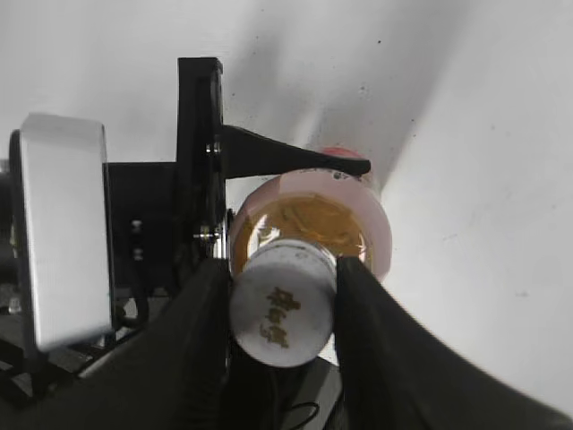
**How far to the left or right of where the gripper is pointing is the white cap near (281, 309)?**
0.1cm left

